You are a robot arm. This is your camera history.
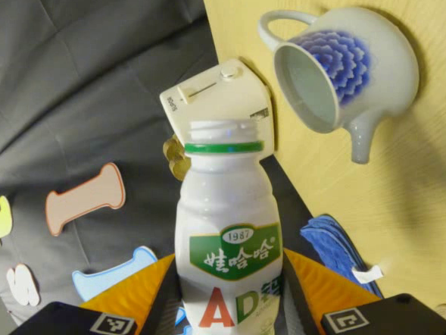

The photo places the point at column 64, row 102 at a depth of 53.2 cm.
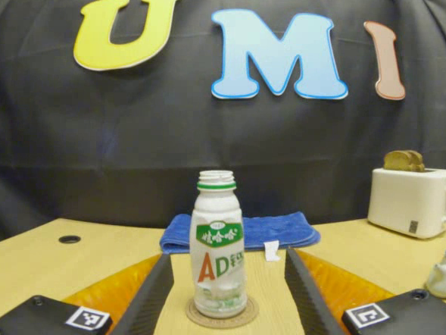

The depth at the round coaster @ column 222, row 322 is 24.1 cm.
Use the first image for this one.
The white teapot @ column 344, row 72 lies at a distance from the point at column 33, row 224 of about 83.6 cm.
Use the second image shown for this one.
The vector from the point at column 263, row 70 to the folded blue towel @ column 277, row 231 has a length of 42.7 cm.
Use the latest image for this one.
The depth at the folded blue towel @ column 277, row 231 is 49.9 cm.
